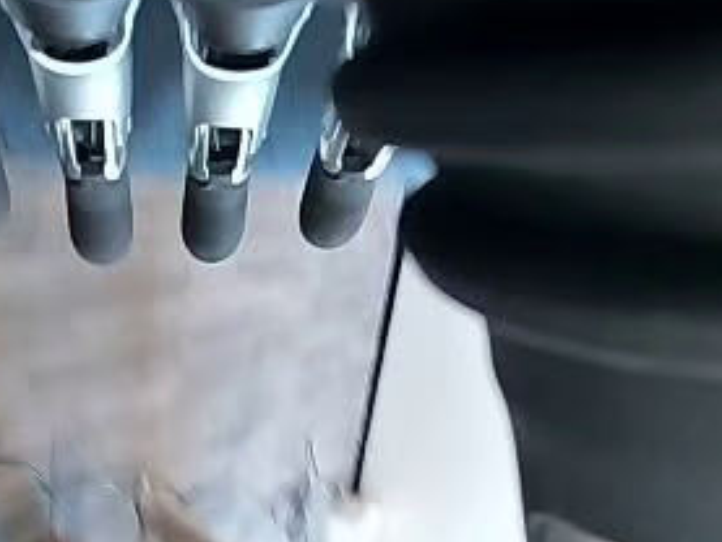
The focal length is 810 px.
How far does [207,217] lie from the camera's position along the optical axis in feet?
0.542

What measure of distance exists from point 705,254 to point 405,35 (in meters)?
0.031

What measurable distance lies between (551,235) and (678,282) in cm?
1.2

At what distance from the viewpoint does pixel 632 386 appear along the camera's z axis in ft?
0.268

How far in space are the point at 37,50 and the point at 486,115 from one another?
0.091 meters

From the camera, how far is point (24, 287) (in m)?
1.107

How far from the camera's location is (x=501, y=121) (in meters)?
0.073

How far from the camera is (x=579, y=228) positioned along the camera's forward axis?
3.07 inches

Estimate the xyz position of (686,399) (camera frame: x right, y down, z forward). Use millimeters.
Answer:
(29, 12, 80)

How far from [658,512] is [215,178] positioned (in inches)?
3.83

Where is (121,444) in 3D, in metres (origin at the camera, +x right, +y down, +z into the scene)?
(-0.423, 0.302, 1.375)

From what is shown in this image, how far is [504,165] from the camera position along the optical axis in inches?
3.08

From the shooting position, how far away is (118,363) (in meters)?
1.346

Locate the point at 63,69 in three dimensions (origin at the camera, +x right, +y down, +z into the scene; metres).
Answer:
(-0.049, -0.033, 0.136)

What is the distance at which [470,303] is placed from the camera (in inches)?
3.39

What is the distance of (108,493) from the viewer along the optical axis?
1.351m

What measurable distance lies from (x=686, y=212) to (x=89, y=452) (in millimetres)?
1339
